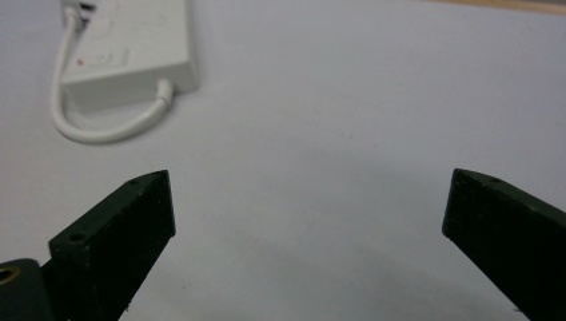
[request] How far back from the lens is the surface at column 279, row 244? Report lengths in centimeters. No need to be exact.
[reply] Approx. 13 cm.
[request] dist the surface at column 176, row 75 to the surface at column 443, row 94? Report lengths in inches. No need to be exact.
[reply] Approx. 7 in.
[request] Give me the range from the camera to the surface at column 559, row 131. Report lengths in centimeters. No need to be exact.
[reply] Approx. 17 cm.
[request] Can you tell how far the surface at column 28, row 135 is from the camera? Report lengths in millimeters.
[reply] Approx. 193 mm.
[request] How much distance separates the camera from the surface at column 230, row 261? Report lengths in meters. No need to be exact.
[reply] Approx. 0.13 m.
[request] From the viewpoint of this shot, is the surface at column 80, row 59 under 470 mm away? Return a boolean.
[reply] True
